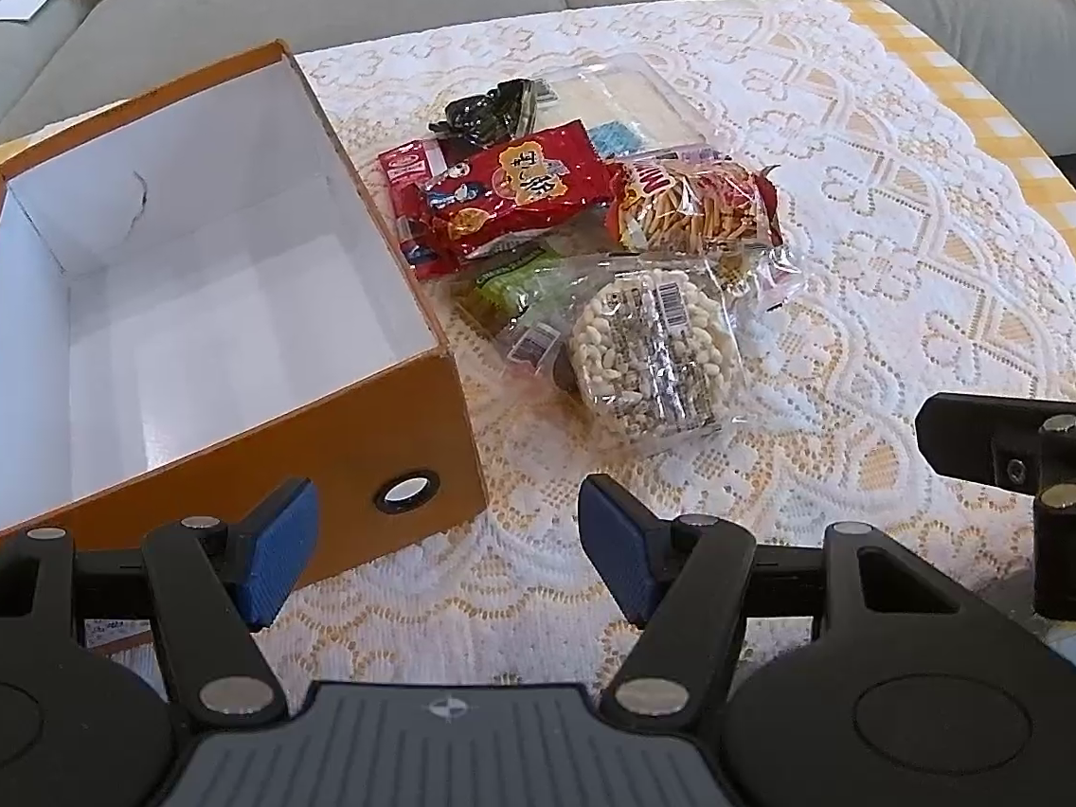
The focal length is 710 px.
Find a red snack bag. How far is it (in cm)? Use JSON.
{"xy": [524, 187], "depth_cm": 38.9}
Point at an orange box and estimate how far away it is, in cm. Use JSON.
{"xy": [192, 315], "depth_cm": 42.2}
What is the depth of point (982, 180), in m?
0.40
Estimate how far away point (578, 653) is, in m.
0.26
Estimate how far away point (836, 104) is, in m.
0.47
